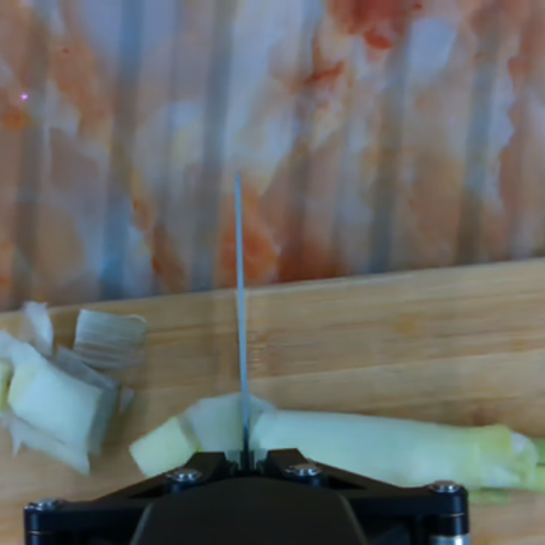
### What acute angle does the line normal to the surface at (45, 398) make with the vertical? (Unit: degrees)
5°

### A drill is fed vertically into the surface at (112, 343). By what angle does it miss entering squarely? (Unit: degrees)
6°

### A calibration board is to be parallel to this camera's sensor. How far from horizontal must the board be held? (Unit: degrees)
4°

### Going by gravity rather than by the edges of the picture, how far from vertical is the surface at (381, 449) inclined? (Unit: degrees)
75°

